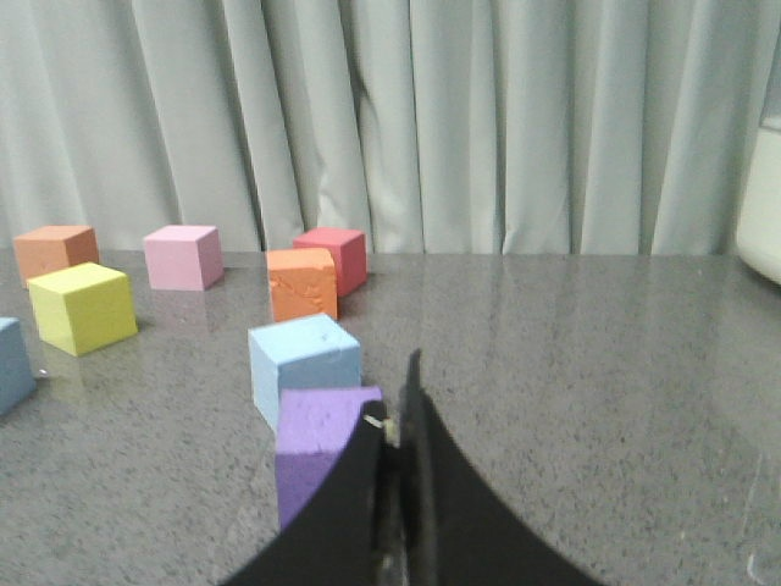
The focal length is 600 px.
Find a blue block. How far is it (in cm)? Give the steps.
Pixel: (305, 353)
Opposite edges: (253, 381), (360, 356)
Span in pixels = √((360 - 253)² + (381 - 356)²) = 110 px
Physical span ≈ 8.0 cm
Distance from the camera = focal length × physical span / span in pixels = 600 × 8.0 / 110 = 43.6 cm
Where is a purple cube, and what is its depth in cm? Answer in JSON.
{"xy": [319, 418], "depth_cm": 32.7}
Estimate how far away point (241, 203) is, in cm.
80.3
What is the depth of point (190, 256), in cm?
66.7
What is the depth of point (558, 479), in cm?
36.6
